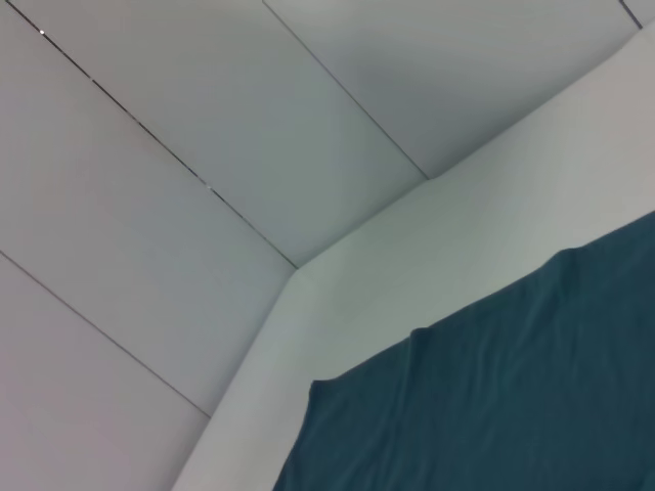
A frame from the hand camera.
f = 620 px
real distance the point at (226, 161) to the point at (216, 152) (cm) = 2.5
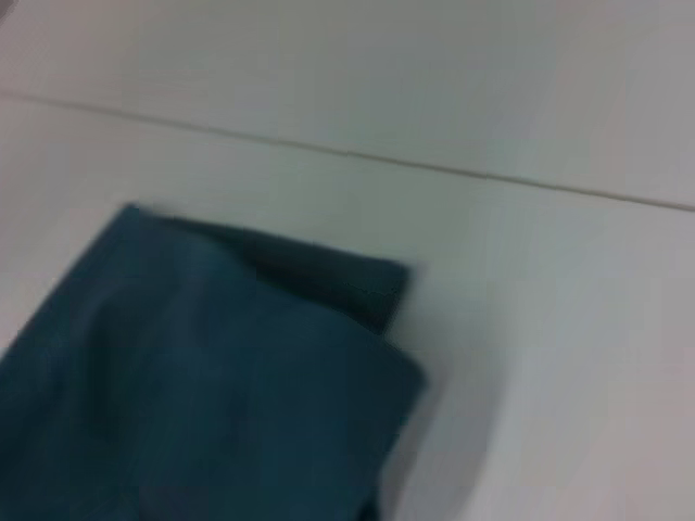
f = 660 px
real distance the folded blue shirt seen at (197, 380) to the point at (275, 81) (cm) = 24.5
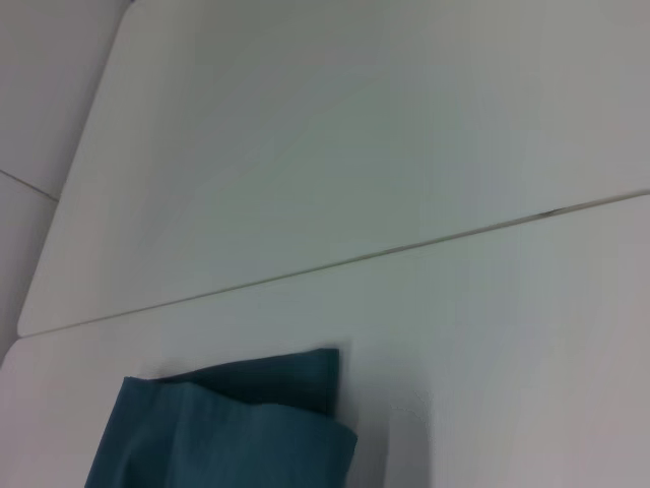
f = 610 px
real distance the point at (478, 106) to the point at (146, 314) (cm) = 36.8
